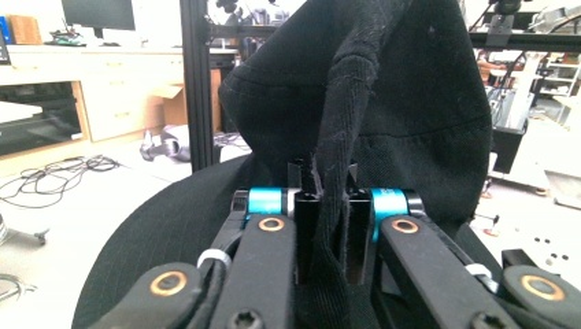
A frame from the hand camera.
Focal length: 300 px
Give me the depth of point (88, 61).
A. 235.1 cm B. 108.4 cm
A. 235.1 cm

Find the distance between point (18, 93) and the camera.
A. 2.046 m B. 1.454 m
A. 2.046 m

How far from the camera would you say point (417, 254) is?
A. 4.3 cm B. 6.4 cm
B. 6.4 cm

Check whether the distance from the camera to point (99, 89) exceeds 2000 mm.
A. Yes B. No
A. Yes

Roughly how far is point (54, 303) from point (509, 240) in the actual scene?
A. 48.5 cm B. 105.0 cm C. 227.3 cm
C. 227.3 cm

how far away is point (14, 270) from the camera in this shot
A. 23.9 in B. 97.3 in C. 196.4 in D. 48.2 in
D. 48.2 in

